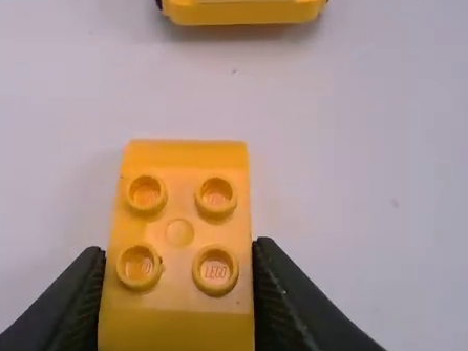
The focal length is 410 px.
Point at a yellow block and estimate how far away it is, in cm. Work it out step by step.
Position in the image: (176, 302)
Endpoints: (108, 252), (250, 252)
Span in the image = 250 - 108 = 142 px
Physical span ≈ 3.0 cm
Depth = focal length * physical span / span in the image = 410 * 3.0 / 142 = 8.7 cm
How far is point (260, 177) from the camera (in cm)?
12.0
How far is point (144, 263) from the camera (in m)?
0.09
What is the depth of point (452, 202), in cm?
11.2
